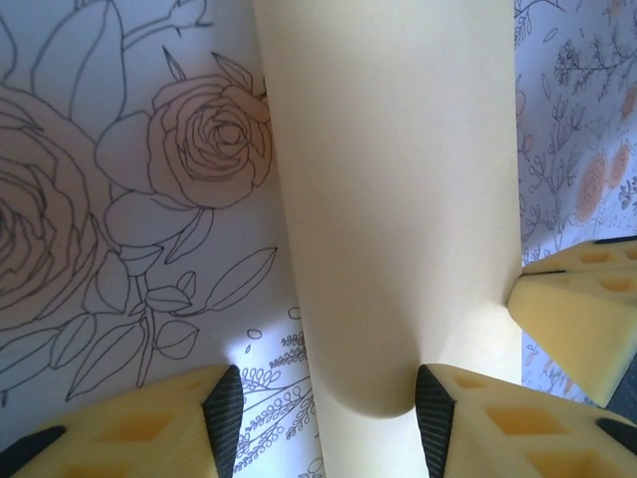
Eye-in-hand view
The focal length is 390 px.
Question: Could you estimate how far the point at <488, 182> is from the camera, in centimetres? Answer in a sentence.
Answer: The point at <488, 182> sits about 10 centimetres away.

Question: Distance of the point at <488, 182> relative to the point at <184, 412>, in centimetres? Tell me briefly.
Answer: 9 centimetres

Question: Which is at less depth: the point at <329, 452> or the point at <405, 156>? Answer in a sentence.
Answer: The point at <405, 156> is closer to the camera.

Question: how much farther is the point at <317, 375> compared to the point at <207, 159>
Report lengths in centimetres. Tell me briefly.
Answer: Around 3 centimetres deeper.

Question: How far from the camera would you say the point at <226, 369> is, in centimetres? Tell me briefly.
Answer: Roughly 9 centimetres.

